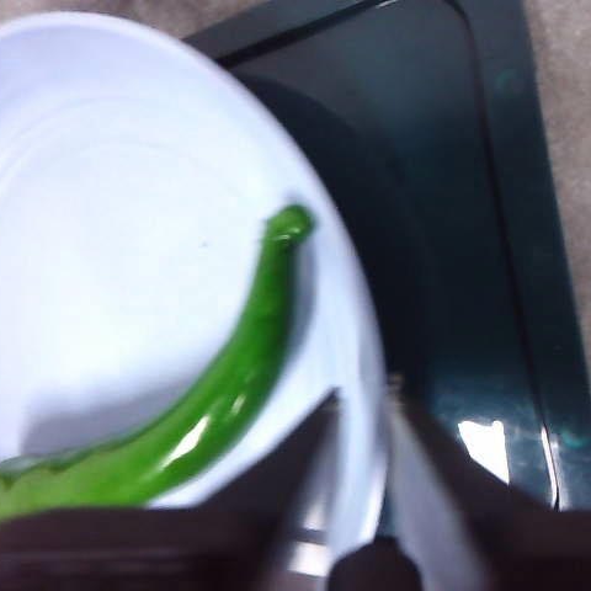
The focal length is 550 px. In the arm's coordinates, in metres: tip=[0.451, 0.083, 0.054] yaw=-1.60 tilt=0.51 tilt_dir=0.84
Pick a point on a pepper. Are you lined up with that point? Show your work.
Pepper: pixel (228, 388)
Spot straight below the gripper: (384, 417)
Error right in the picture ~ -0.041 m
Error up in the picture ~ 0.004 m
Picture right, in the arm's axes = (cos(yaw), sin(yaw)) = (cos(-1.60), sin(-1.60)) = (-0.029, -1.000)
Picture up, in the arm's axes = (-sin(yaw), cos(yaw)) = (1.000, -0.029)
Move = error right * picture right + error up * picture up = -0.041 * (-0.029, -1.000) + 0.004 * (1.000, -0.029) = (0.005, 0.041) m
Target = tip + move = (0.451, 0.083) + (0.005, 0.041) = (0.456, 0.124) m
Length of the move = sqrt(0.005**2 + 0.041**2) = 0.041 m
Lined up (within 0.02 m)? 0.041 >= 0.02, so no
